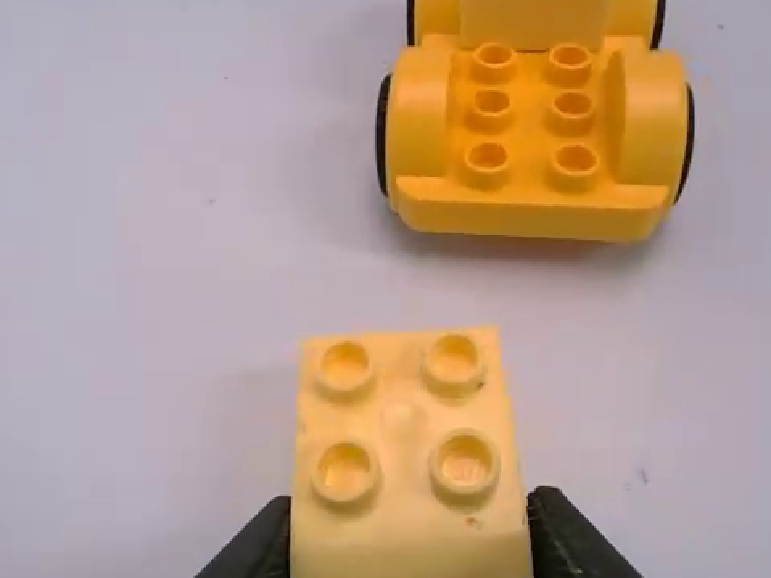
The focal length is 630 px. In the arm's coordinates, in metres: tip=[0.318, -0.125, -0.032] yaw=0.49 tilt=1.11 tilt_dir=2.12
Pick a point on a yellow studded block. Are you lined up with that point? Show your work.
Yellow studded block: at (411, 549)
Spot straight below the gripper: (416, 527)
Error right in the image ≈ 0.001 m
Error up in the image ≈ -0.007 m
Image right, in the arm's axes = (cos(yaw), sin(yaw)) = (cos(0.49), sin(0.49)) = (0.882, 0.471)
Image up, in the arm's axes = (-sin(yaw), cos(yaw)) = (-0.471, 0.882)
Move = error right × image right + error up × image up = 0.001 × (0.882, 0.471) + (-0.007) × (-0.471, 0.882) = (0.004, -0.006) m
New position = tip + move = (0.318, -0.125) + (0.004, -0.006) = (0.322, -0.131) m
Length of the move = √(0.004² + (-0.006)²) = 0.007 m
Lined up (within 0.02 m)? 0.007 < 0.02, so yes
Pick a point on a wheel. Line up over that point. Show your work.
Wheel: at (387, 82)
Spot straight below the gripper: (416, 527)
Error right in the image ≈ -0.002 m
Error up in the image ≈ 0.081 m
Image right, in the arm's axes = (cos(yaw), sin(yaw)) = (cos(0.49), sin(0.49)) = (0.882, 0.471)
Image up, in the arm's axes = (-sin(yaw), cos(yaw)) = (-0.471, 0.882)
Move = error right × image right + error up × image up = -0.002 × (0.882, 0.471) + 0.081 × (-0.471, 0.882) = (-0.040, 0.071) m
New position = tip + move = (0.318, -0.125) + (-0.040, 0.071) = (0.278, -0.054) m
Length of the move = √((-0.040)² + 0.071²) = 0.081 m
Lined up before the move (within 0.02 m)? 0.081 ≥ 0.02, so no
